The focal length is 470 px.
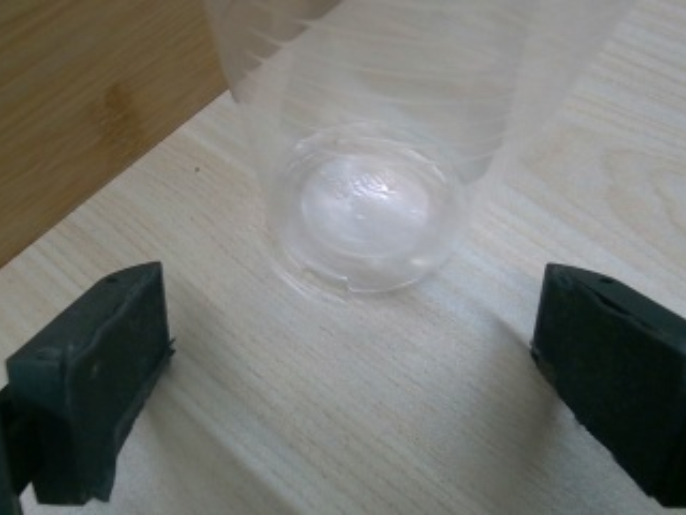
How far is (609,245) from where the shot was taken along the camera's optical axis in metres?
0.120

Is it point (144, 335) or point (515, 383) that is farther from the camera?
point (515, 383)

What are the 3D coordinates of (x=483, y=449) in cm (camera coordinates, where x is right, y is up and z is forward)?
(2.8, -3.8, 9.4)

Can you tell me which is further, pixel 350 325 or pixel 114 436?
pixel 350 325

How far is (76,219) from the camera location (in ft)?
0.375

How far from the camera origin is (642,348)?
0.217ft

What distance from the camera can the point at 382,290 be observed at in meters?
0.110

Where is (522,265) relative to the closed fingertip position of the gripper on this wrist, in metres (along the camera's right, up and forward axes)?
(0.043, 0.005, 0.004)

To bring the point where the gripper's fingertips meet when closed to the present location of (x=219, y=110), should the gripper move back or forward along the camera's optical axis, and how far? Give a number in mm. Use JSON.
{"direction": "forward", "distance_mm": 22}

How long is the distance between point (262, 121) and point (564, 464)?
4.37 inches

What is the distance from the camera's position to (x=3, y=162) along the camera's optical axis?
3.64 inches

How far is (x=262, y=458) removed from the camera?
0.091 metres

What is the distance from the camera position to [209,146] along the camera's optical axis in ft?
0.422

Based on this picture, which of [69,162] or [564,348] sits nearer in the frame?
[564,348]

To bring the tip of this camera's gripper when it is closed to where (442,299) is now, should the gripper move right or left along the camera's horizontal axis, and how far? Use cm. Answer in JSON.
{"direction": "right", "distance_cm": 2.2}

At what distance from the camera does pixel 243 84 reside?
134 millimetres

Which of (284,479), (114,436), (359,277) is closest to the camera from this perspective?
(114,436)

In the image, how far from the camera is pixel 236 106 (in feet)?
0.444

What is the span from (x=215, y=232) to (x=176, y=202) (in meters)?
0.014

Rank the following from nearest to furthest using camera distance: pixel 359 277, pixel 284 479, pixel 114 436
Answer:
pixel 114 436 → pixel 284 479 → pixel 359 277

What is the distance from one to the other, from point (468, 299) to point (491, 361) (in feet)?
0.050

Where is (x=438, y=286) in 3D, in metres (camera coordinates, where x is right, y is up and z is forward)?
(0.022, -0.007, 0.112)

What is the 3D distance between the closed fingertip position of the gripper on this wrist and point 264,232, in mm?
24

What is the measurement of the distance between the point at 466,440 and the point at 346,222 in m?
0.055

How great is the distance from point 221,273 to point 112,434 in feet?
0.164

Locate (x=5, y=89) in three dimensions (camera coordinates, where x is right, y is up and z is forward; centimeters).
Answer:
(-6.5, 3.3, 8.5)

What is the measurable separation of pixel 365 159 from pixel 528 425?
7.3cm
